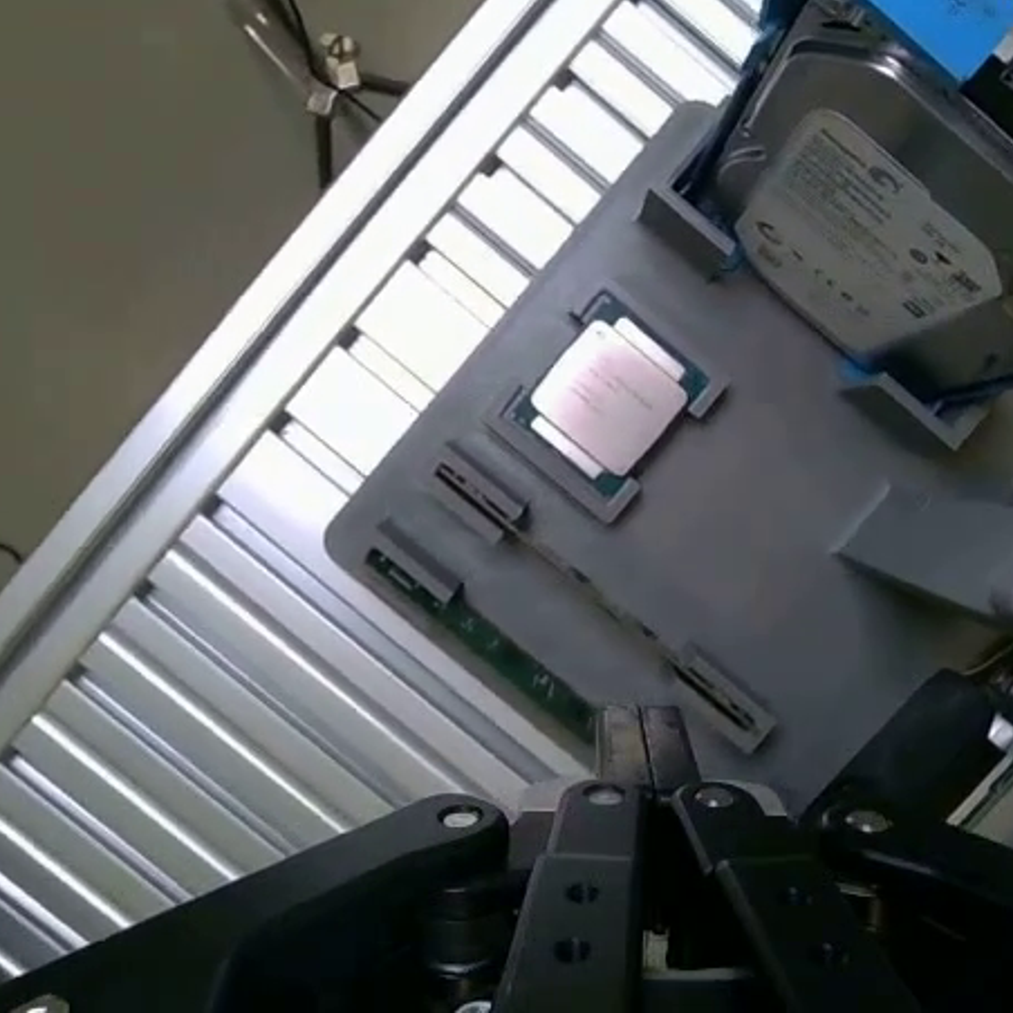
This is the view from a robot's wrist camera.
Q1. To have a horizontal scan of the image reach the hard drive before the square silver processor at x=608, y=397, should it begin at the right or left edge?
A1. Right

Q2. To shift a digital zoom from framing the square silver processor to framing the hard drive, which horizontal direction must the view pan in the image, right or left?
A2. Right

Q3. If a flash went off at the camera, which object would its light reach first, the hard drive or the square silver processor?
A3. The hard drive

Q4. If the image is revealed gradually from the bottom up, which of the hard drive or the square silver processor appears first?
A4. The square silver processor

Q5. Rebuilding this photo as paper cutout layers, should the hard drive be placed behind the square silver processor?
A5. No

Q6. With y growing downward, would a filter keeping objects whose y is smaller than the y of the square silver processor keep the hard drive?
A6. Yes

